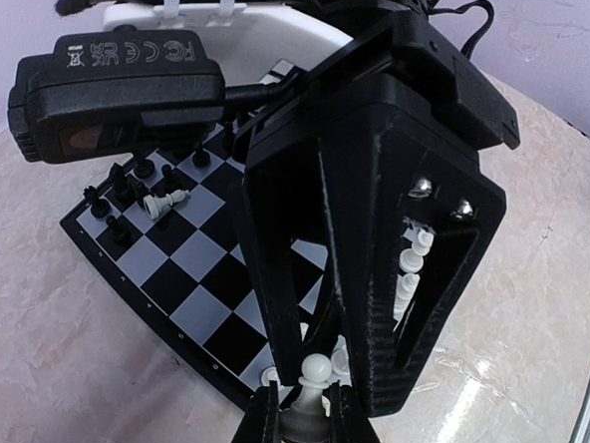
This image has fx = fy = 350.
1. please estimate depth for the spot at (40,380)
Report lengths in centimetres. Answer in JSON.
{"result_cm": 20.3}
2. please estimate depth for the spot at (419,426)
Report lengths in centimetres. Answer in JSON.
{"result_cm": 20.4}
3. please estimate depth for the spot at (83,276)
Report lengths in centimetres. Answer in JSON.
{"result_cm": 25.4}
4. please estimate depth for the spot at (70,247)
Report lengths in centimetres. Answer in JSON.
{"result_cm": 26.8}
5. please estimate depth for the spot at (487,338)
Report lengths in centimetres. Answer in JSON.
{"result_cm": 23.9}
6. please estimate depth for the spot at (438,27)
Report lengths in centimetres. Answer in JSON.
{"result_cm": 52.0}
